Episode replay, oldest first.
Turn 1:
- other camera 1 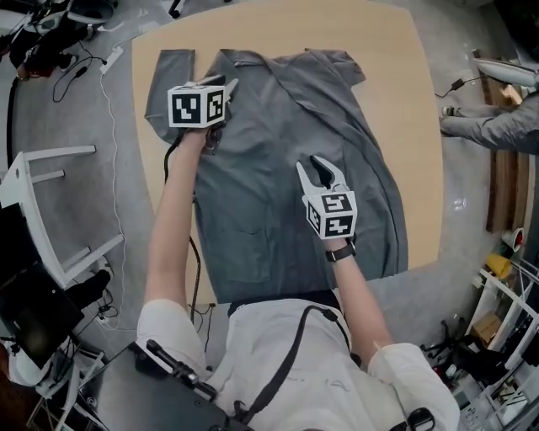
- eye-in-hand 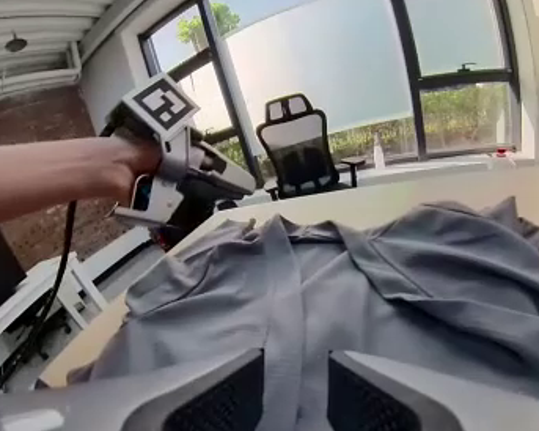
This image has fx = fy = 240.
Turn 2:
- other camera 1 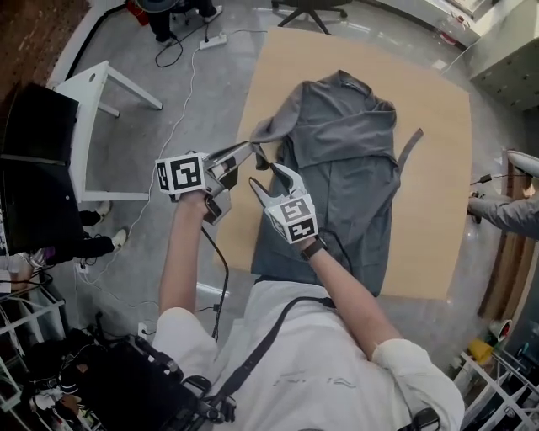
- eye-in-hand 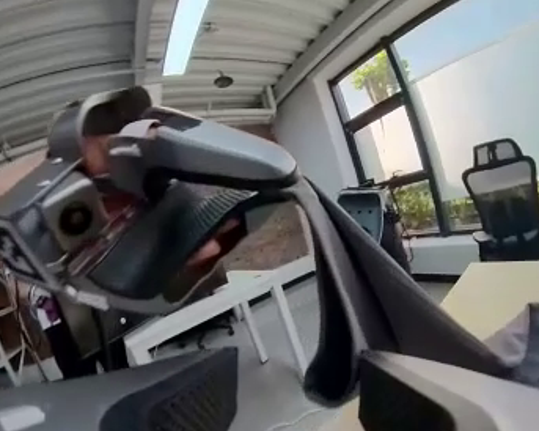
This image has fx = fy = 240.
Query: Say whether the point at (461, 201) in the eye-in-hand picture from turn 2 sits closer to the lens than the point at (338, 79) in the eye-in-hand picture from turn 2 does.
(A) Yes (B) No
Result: A
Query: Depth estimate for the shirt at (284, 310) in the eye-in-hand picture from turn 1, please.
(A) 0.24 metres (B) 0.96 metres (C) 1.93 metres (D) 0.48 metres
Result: A
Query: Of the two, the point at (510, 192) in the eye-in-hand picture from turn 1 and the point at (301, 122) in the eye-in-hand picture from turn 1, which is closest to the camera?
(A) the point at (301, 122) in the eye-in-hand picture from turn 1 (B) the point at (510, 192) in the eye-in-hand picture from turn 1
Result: B
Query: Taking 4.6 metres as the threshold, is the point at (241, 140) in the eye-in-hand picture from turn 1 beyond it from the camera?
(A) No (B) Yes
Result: A
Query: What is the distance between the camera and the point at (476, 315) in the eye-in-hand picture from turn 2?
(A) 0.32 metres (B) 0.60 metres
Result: A
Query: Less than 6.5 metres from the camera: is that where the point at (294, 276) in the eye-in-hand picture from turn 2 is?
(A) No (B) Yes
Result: B
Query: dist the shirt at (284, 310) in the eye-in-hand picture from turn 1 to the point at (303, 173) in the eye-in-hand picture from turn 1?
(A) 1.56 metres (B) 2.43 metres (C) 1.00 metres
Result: A
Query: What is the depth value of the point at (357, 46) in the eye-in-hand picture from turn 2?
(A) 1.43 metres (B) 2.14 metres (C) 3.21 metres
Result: B
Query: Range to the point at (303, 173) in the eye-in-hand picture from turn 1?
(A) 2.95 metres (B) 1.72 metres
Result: B
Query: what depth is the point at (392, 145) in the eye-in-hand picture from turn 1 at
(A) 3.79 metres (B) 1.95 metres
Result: B
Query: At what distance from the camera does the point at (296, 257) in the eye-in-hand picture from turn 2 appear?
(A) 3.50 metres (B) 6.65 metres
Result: A
